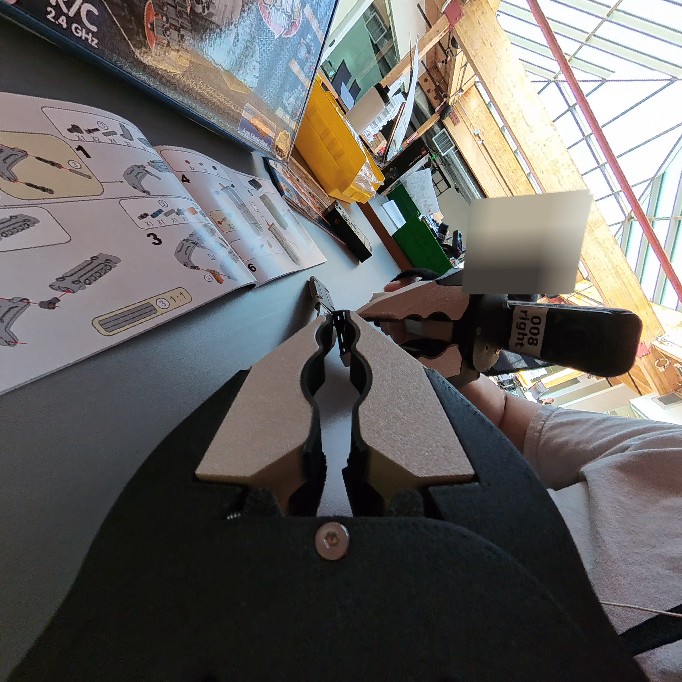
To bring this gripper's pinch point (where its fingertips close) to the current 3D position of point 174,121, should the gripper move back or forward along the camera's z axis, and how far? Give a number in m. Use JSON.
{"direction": "forward", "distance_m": 0.106}

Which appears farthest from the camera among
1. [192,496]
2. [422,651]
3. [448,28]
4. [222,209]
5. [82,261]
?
[448,28]

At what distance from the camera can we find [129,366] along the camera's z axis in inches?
4.98

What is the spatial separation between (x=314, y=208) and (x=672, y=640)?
0.554 meters

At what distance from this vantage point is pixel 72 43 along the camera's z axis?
16.2 cm

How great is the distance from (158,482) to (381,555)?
5.0cm

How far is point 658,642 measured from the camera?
188 millimetres

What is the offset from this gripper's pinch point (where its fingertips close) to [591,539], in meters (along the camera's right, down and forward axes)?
(0.219, 0.187, 0.096)

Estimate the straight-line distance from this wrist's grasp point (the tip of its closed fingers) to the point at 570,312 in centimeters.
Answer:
17.0

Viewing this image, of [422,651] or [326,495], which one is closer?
[422,651]

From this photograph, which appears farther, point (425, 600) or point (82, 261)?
point (82, 261)

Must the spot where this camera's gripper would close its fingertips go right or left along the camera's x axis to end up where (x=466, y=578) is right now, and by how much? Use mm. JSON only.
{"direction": "right", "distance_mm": 21}

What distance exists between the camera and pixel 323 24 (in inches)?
11.81

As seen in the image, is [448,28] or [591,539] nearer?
[591,539]

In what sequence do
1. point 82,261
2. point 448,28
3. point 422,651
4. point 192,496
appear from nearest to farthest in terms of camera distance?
point 422,651 < point 192,496 < point 82,261 < point 448,28

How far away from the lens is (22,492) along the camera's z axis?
85 mm

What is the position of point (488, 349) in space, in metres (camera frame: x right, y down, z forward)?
(0.125, 0.007, 0.243)

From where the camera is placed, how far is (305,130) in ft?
1.843

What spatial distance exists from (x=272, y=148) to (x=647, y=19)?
7782mm

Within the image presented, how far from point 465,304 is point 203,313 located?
0.180 metres

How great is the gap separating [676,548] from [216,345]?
1.212 feet

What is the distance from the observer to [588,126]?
4859mm

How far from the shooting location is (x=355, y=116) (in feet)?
3.002

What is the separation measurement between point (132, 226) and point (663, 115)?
8140mm

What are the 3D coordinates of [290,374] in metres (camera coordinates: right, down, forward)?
(-0.017, 0.011, 0.094)

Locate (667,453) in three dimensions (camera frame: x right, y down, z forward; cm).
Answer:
(30.1, 10.4, 26.4)

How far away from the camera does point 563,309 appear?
0.207 m
